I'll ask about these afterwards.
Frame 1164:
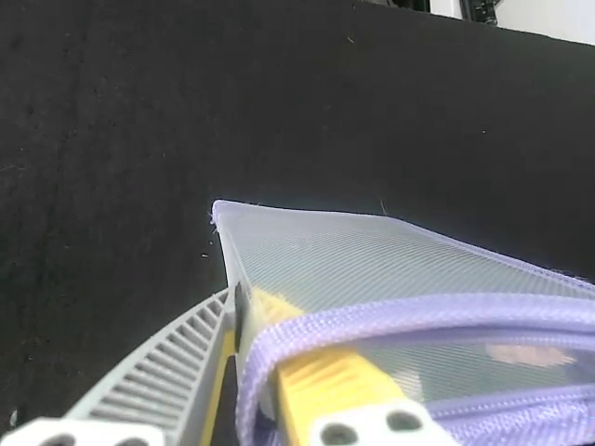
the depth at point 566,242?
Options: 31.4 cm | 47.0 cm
31.4 cm
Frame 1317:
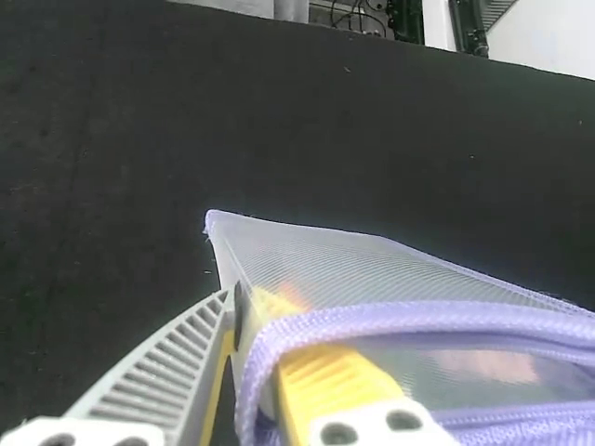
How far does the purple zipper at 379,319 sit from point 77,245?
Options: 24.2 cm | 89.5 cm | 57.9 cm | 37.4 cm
24.2 cm
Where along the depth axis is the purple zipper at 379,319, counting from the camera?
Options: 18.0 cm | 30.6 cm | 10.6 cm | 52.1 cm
10.6 cm
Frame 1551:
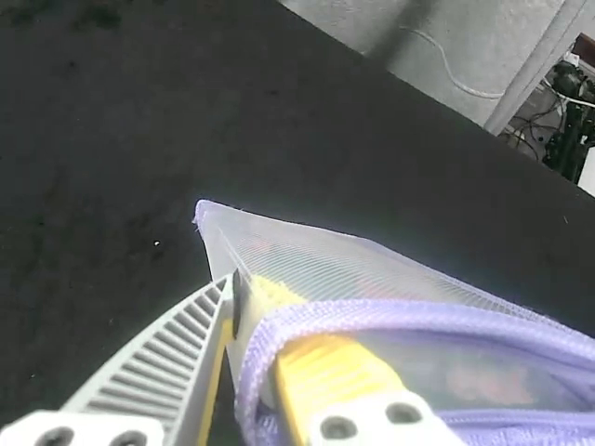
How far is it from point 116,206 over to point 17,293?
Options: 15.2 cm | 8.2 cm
8.2 cm
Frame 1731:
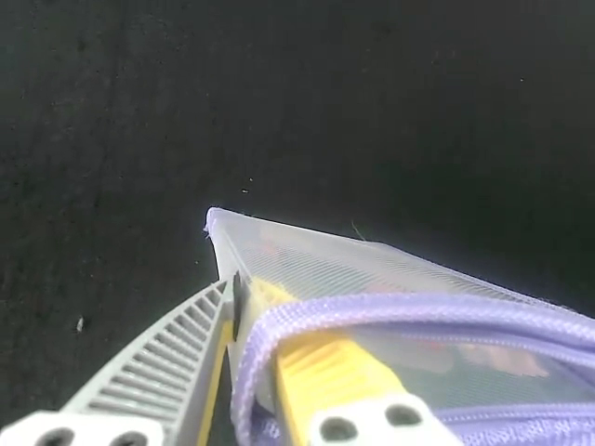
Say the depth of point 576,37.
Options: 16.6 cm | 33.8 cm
33.8 cm
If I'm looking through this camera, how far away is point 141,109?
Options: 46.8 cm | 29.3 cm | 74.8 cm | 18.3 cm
29.3 cm
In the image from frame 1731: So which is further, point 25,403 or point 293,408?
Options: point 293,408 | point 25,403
point 25,403
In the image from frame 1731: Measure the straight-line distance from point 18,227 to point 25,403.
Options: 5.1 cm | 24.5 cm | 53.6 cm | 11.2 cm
11.2 cm
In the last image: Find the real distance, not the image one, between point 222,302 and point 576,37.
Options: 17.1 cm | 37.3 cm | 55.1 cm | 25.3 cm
37.3 cm
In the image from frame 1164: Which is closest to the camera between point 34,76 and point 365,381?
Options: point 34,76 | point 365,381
point 365,381
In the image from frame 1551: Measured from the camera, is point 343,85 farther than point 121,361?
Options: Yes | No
Yes
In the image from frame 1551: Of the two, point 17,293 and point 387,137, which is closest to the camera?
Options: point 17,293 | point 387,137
point 17,293
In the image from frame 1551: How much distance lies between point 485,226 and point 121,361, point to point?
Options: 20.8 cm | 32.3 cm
32.3 cm
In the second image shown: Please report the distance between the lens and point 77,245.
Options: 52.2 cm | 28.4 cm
28.4 cm
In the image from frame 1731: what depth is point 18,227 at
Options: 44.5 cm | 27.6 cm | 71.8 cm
27.6 cm
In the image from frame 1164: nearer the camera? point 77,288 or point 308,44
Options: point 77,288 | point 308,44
point 77,288
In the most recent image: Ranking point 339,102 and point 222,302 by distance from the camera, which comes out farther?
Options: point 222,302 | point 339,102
point 339,102
